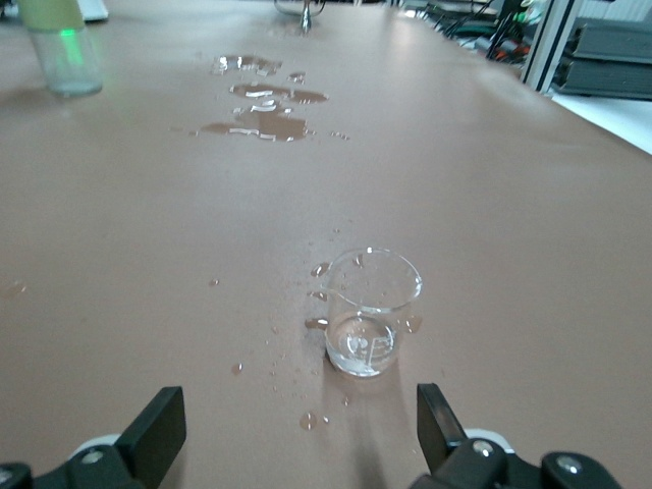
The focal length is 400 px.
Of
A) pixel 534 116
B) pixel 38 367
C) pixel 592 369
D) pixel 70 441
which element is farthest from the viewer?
pixel 534 116

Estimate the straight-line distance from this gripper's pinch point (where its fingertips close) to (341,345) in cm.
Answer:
7.3

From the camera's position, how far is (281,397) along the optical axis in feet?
0.71

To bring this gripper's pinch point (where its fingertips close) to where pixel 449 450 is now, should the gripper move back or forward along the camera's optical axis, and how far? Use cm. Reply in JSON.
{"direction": "back", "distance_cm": 5.1}

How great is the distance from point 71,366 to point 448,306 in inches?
9.47

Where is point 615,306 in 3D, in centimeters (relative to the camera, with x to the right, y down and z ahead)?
(21.3, 4.4, 28.8)

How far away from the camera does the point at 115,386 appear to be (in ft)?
0.71

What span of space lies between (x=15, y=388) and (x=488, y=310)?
29.2 centimetres

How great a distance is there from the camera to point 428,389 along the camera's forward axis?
5.53 inches

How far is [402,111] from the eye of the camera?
0.60m

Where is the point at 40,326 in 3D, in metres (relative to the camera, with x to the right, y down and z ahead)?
(-0.180, 0.050, 0.244)

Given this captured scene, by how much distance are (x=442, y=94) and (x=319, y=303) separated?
553 mm

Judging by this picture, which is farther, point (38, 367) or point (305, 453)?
point (38, 367)

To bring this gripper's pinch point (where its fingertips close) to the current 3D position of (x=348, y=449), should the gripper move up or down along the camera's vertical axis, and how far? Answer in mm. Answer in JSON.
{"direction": "down", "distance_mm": 42}

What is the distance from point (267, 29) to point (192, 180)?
85.2 cm

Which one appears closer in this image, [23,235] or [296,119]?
[23,235]

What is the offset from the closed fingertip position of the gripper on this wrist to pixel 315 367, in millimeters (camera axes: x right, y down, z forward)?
(3, 12, 70)

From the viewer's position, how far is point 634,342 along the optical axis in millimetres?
262

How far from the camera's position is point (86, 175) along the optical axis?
0.39m

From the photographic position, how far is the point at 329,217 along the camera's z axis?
0.36 m

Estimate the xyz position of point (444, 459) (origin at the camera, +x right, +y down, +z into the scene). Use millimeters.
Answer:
(34, 62, 113)

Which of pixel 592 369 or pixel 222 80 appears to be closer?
pixel 592 369

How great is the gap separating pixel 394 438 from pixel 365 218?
0.20 meters

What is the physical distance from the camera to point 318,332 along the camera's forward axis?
254 millimetres

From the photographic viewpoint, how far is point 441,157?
477 mm

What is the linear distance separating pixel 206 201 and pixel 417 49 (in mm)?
828

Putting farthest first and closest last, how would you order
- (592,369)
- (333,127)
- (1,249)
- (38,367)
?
(333,127), (1,249), (592,369), (38,367)
